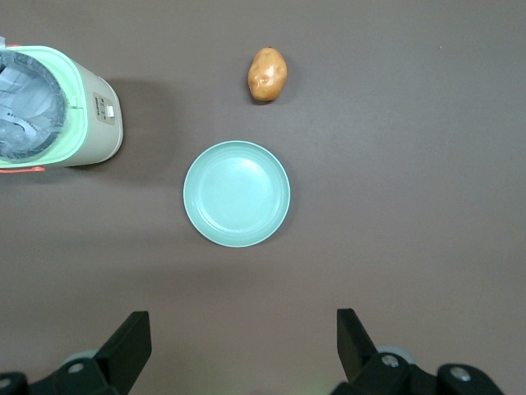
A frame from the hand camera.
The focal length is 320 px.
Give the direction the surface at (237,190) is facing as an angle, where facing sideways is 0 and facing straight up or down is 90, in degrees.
roughly 89 deg
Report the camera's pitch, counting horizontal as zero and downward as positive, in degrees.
roughly 86 deg
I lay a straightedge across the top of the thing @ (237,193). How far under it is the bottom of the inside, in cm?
roughly 1.3 cm
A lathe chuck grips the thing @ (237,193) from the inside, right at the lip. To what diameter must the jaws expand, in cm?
roughly 18.4 cm
